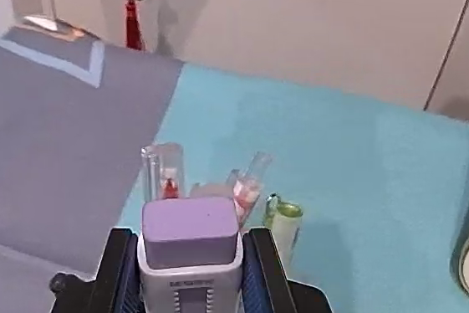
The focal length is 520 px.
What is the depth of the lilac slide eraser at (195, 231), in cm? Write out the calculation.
Real size ≈ 2.0 cm
Opposite edges: (142, 234), (238, 230)
Apparent size = √((238 - 142)² + (234 - 230)²) = 96 px
Depth = focal length × real size / apparent size = 520 × 2.0 / 96 = 10.8 cm
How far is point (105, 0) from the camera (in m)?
0.672
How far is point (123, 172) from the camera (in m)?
0.335
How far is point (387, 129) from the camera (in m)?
0.366
